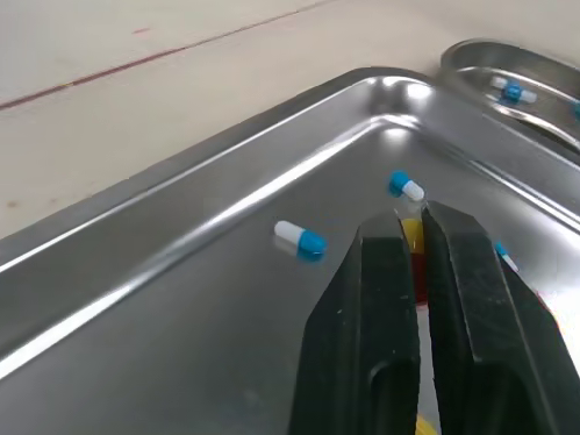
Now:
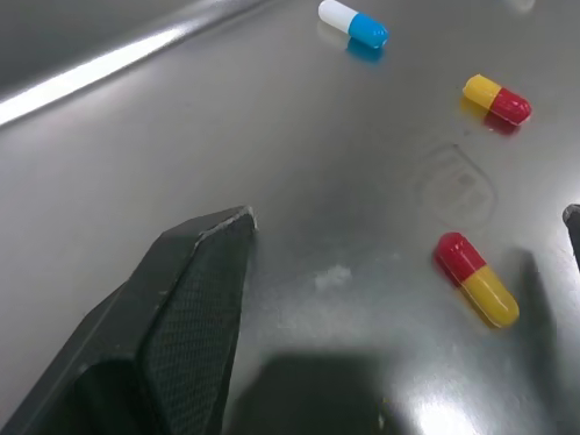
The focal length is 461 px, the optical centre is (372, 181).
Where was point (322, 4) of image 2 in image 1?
[277, 224]
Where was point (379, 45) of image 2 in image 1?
[320, 252]
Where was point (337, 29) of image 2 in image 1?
[289, 241]
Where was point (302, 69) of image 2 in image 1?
[270, 275]
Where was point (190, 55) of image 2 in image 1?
[187, 273]
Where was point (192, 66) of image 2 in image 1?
[190, 282]
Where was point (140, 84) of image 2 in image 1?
[153, 300]
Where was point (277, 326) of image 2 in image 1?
out of view
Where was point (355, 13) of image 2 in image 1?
[302, 230]
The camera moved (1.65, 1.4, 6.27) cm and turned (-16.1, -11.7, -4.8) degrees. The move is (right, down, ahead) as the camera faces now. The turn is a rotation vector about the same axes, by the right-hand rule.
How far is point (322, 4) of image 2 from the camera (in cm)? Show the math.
Match in image 1: (277, 224)
Lens distortion: small
With the camera's turn undone = (277, 224) rotated by (16.1, 11.7, 4.8) degrees = (374, 89)
Disparity in y = 89 - 4 = 85 px
Pixels from centre = 89 - 181 = -92 px
Depth = (focal length * move down - pixels from centre * move ahead) / disparity = (461 * 1.4 - (-92) * 6.27) / 85 = (645.4 - (-576.84)) / 85 = 1222.24 / 85 = 14.4 cm
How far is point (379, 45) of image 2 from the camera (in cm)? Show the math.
Match in image 1: (320, 252)
Lens distortion: small
With the camera's turn undone = (320, 252) rotated by (16.1, 11.7, 4.8) degrees = (415, 121)
Disparity in y = 121 - 45 = 76 px
Pixels from centre = 121 - 181 = -60 px
Depth = (focal length * move down - pixels from centre * move ahead) / disparity = (461 * 1.4 - (-60) * 6.27) / 76 = (645.4 - (-376.2)) / 76 = 1021.6 / 76 = 13.4 cm
